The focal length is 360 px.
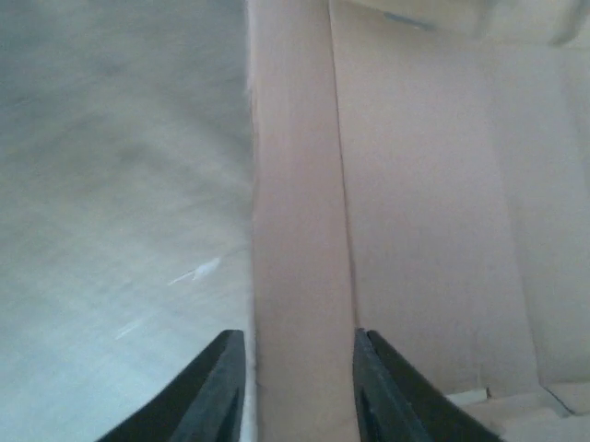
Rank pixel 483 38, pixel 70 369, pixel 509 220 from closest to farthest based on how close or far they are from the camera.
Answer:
pixel 70 369, pixel 509 220, pixel 483 38

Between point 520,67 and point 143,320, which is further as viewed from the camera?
point 520,67

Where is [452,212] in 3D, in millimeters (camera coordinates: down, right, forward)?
(-6, 112, 252)

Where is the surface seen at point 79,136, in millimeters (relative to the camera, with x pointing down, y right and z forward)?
(-56, -143, 238)

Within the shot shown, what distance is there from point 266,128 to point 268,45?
0.062 m

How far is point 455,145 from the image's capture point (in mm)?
259

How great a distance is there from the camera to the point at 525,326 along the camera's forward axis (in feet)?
0.818

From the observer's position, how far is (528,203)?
25.3 cm

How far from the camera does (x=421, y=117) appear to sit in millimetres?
261

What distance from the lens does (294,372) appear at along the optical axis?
23.1cm

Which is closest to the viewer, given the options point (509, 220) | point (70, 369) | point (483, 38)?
point (70, 369)

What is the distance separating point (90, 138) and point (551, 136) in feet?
1.068

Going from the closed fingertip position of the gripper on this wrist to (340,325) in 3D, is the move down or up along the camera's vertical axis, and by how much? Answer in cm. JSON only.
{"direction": "down", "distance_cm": 3.5}

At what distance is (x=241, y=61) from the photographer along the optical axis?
25.4 cm

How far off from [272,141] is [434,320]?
6.52 inches

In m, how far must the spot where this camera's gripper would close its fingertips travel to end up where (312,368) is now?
0.151

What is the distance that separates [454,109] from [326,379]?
0.692ft

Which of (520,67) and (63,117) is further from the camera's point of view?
(520,67)

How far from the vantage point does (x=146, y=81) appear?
246mm

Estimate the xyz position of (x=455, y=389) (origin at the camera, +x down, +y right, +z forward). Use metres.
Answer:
(0.114, 0.110, 0.241)

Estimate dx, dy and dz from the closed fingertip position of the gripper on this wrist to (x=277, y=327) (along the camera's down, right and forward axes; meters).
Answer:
(0.035, -0.012, 0.138)

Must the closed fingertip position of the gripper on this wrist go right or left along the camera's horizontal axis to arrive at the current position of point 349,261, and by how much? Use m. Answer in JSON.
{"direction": "right", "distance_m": 0.036}

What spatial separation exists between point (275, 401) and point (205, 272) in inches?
3.73

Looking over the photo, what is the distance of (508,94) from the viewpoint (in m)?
0.263

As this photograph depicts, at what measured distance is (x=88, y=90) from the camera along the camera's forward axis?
0.242 meters

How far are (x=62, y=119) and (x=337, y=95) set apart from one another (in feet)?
0.621
